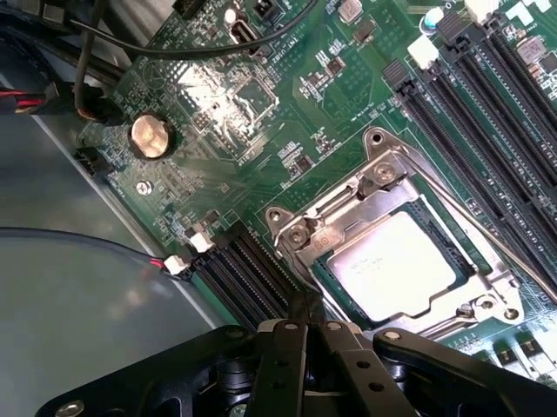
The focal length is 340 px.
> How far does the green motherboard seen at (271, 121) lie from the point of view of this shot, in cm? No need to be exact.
roughly 15 centimeters
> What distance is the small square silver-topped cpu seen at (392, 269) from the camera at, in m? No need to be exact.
roughly 0.15 meters
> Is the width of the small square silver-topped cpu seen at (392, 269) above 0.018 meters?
yes
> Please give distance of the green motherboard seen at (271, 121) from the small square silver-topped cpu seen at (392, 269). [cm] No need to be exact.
roughly 8 centimeters
